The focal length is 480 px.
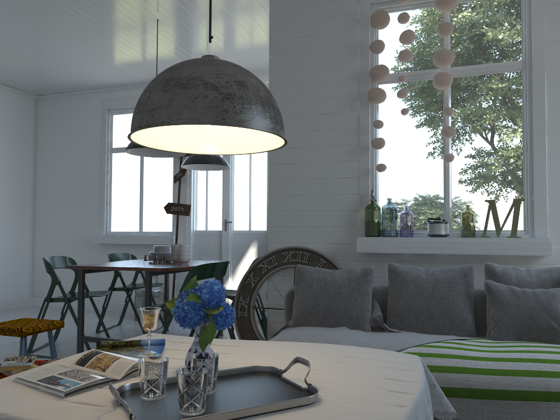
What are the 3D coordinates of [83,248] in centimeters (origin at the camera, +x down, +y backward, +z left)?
(50, -812, 328)

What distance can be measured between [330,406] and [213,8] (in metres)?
4.78

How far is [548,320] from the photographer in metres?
3.11

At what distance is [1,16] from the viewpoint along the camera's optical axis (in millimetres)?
5431

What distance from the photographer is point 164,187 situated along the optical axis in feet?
25.4

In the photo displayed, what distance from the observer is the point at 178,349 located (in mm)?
2220

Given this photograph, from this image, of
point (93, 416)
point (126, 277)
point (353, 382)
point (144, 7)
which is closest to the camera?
point (93, 416)

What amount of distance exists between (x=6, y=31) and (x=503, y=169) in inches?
227

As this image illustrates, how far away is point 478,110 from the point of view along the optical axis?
13.4ft

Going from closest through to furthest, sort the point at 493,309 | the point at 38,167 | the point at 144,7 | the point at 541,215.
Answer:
the point at 493,309 → the point at 541,215 → the point at 144,7 → the point at 38,167

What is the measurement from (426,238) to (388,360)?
6.96 feet

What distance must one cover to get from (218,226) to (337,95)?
3556 mm

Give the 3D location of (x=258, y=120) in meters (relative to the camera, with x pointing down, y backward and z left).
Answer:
(-0.34, -1.66, 0.07)

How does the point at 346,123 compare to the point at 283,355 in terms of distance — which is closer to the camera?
the point at 283,355

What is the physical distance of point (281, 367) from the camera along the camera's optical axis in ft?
6.24

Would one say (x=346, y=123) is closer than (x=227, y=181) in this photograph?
Yes

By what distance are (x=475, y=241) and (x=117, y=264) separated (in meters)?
3.47

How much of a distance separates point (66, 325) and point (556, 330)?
5.86 meters

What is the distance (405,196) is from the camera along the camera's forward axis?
13.9ft

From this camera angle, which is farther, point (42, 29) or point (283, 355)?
point (42, 29)

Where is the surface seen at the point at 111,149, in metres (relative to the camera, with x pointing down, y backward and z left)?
(-1.16, -8.08, 2.80)

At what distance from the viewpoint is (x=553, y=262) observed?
3795 millimetres

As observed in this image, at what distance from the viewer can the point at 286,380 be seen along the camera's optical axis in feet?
5.57
